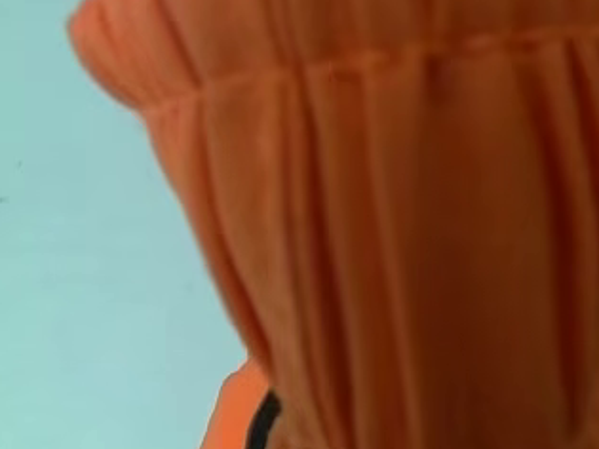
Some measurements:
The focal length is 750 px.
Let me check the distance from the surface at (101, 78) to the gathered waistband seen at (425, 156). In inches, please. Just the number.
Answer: 1.4
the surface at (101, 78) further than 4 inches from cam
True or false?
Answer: False.
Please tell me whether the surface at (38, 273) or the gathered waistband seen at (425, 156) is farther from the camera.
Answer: surface at (38, 273)
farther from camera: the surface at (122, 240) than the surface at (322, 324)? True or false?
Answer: True.
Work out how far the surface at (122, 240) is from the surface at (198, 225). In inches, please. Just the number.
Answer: 8.3
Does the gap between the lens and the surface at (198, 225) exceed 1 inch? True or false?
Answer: True.
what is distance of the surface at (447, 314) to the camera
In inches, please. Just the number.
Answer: 2.4
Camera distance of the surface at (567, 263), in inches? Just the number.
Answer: 2.4
